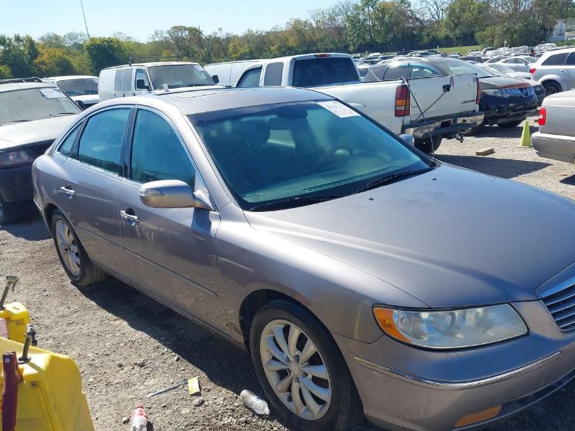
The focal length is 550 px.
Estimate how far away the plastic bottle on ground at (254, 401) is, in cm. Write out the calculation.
Edges: (240, 393), (269, 413)
Physical size ≈ 20.7 cm
Size in the image = √((269 - 240)² + (413 - 393)²) = 35 px
Distance from the camera = focal length × physical size / size in the image = 550 × 20.7 / 35 = 325.3 cm
